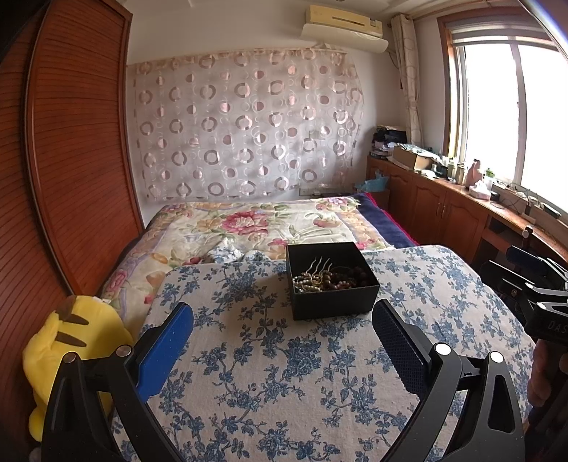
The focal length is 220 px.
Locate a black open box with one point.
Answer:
[332,279]

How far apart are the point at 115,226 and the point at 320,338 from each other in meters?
1.122

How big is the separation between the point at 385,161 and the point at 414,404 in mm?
2145

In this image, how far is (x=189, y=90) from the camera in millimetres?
1635

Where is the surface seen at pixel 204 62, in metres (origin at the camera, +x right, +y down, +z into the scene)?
(-0.723, -1.565, 1.538)

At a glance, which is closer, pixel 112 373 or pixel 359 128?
pixel 112 373

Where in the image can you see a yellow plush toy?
(65, 341)

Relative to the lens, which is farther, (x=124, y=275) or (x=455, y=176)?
(x=455, y=176)

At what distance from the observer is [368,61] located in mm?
1734

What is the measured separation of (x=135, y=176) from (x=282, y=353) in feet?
7.587

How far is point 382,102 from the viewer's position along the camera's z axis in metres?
1.965

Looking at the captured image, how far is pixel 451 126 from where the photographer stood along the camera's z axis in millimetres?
1415

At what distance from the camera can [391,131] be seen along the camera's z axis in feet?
6.240

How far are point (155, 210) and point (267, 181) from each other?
1219 mm

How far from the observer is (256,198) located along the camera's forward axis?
7.343 ft

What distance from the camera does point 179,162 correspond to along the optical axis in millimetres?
1921

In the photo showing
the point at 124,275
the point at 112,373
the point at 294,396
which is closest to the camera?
the point at 112,373

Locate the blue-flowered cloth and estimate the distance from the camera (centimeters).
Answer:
[284, 360], 25.3 centimeters

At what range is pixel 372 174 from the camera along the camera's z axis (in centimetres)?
218.9

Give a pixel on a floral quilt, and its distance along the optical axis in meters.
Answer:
(255, 225), 1.235 meters

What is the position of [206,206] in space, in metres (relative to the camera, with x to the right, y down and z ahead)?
(-0.522, -0.164, 1.434)

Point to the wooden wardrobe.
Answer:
(65, 156)
